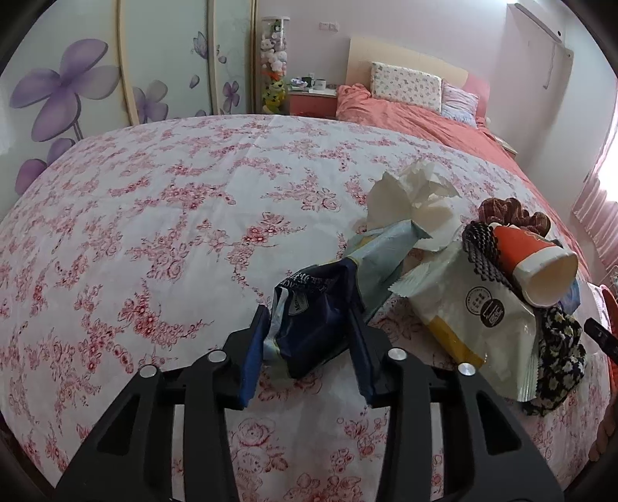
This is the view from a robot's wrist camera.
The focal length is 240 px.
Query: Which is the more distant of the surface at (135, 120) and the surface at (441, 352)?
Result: The surface at (135, 120)
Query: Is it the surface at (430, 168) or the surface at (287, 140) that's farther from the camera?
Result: The surface at (287, 140)
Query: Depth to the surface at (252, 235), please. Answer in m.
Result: Around 0.182 meters
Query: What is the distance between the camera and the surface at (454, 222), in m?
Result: Around 0.156 meters
